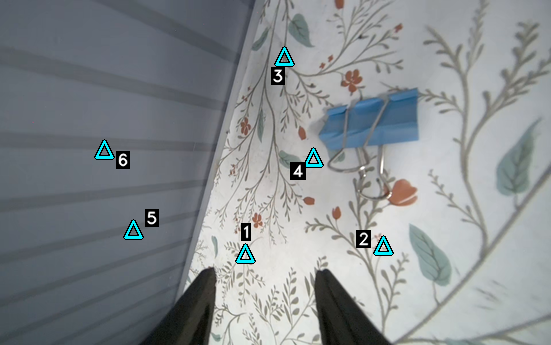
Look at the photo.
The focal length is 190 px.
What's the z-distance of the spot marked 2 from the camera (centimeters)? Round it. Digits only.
12
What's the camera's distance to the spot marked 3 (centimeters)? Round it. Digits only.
17
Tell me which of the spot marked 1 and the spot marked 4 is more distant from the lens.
spot marked 1
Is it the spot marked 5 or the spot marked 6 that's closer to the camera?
spot marked 6
